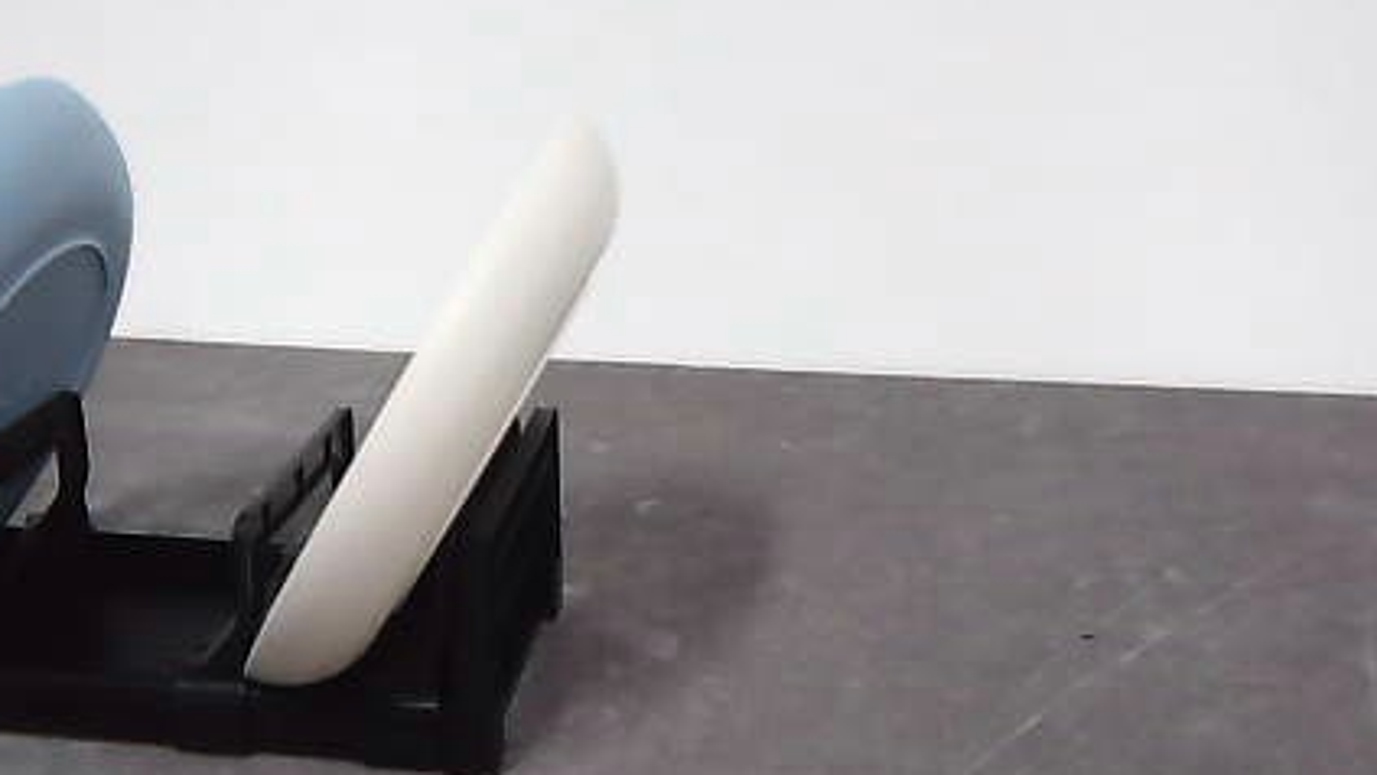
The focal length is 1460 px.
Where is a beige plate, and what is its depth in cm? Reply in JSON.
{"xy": [447, 450], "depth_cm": 37.5}
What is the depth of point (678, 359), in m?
0.795
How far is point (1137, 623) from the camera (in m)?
0.527
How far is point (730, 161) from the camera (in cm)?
75.2
